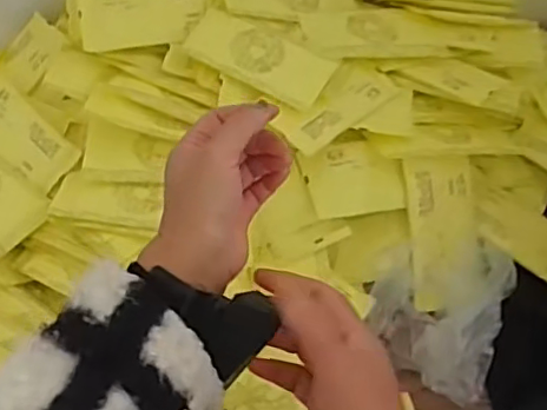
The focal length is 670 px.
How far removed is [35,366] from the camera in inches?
14.37

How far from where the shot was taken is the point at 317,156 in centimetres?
73.8

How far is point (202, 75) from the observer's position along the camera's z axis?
0.734 metres

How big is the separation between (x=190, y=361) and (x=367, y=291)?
383 millimetres

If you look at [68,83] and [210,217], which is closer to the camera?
[210,217]

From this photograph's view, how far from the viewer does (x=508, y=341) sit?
719 mm

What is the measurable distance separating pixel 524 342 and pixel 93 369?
1.646ft

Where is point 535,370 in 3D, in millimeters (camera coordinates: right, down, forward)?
(260, 164, 701)

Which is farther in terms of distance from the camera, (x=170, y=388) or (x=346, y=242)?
(x=346, y=242)

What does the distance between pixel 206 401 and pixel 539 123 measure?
2.098ft

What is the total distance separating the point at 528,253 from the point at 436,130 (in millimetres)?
175

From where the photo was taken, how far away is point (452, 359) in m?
0.659

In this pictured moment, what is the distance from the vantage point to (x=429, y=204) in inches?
29.24

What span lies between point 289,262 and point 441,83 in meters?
0.271

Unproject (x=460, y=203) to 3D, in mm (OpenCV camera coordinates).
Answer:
(204, -3, 759)

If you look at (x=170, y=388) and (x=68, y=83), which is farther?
(x=68, y=83)

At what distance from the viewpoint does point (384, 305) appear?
2.360ft

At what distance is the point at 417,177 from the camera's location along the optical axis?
0.739m

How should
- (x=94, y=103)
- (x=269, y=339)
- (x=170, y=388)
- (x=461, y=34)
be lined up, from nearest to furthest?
(x=170, y=388) → (x=269, y=339) → (x=94, y=103) → (x=461, y=34)

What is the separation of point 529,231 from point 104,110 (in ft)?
1.661

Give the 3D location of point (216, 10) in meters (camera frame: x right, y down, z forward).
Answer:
(-0.067, -0.225, 0.761)

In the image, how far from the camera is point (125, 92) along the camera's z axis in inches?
28.58

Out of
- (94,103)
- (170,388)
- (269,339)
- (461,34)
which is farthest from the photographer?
(461,34)
